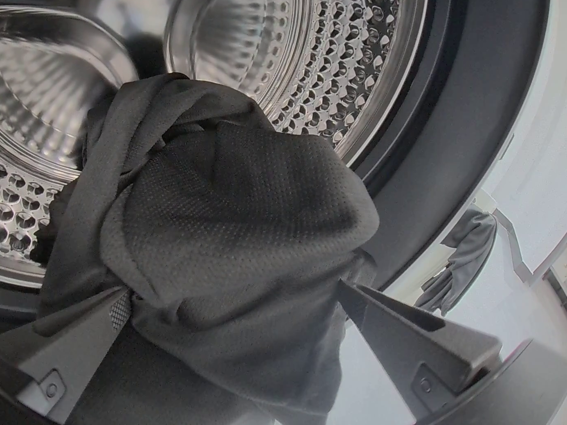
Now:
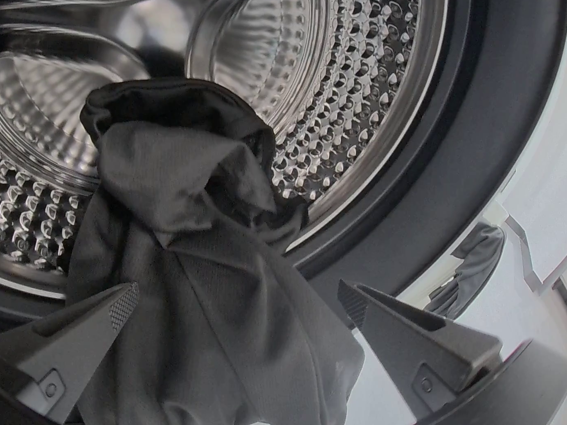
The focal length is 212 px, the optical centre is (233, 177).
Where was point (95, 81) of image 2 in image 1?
[75, 68]
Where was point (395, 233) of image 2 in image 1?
[386, 212]
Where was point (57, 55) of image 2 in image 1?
[37, 37]
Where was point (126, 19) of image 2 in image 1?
[107, 0]
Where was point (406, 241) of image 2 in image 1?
[399, 220]
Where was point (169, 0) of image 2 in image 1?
out of view
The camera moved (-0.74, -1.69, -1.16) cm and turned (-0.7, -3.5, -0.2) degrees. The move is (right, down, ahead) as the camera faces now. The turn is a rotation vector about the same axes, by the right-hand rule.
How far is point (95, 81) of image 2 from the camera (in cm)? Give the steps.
In image 1: (75, 68)
Lens distortion: too large to triangulate
Depth ≈ 21.5 cm
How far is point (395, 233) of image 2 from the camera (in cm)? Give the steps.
In image 1: (386, 212)
Lens distortion: too large to triangulate
Depth ≈ 12.1 cm
